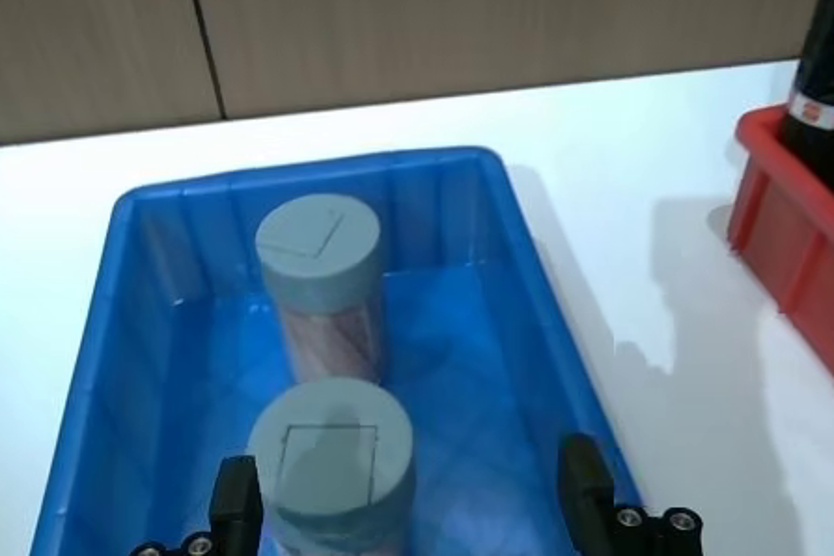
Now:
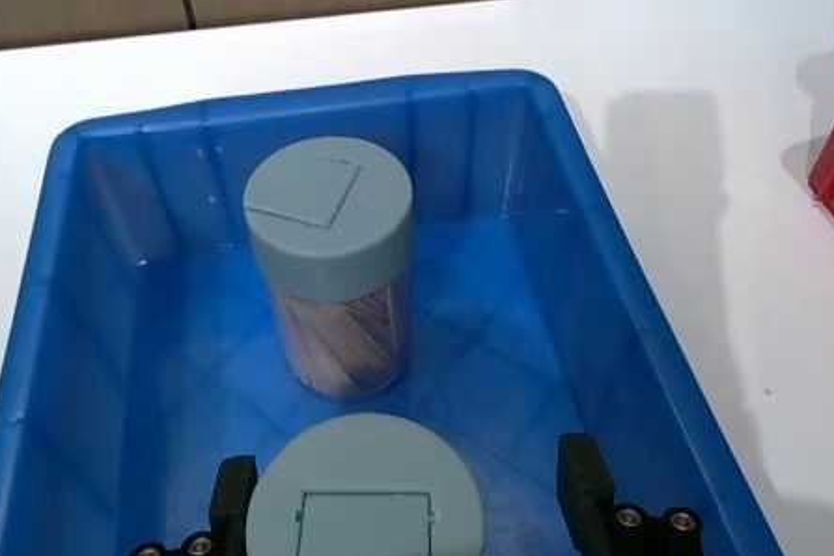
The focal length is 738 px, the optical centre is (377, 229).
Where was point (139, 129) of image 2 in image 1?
[180, 192]
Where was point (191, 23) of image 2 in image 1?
[222, 115]
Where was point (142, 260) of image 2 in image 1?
[179, 299]
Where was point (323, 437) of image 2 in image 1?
[305, 391]
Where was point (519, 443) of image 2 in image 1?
[473, 437]
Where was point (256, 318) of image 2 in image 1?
[268, 344]
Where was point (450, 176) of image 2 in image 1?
[424, 231]
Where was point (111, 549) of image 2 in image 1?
[149, 510]
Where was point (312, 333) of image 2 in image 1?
[307, 342]
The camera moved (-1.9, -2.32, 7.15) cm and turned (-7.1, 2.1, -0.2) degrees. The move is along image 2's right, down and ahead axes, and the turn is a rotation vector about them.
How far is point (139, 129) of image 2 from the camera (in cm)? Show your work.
Match in image 1: (180, 192)
Lens distortion: small
Without the rotation = (180, 192) rotated by (7.1, -2.1, 0.2) degrees = (148, 98)
Disparity in y = 98 − 129 = -31 px
Pixels from centre = 98 − 229 = -131 px
Depth = (focal length × move down − pixels from centre × move ahead) / disparity = (738 × (-2.32) − (-131) × 7.15) / (-31) = (-1712.16 − (-936.65)) / (-31) = -775.51 / (-31) = 25.0 cm
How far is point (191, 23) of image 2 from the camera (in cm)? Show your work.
Match in image 1: (222, 115)
Lens distortion: small
Without the rotation = (222, 115) rotated by (7.1, -2.1, 0.2) degrees = (189, 17)
Disparity in y = 17 − 23 = -6 px, too small to triangulate
Estimated depth ≈ 42.7 cm
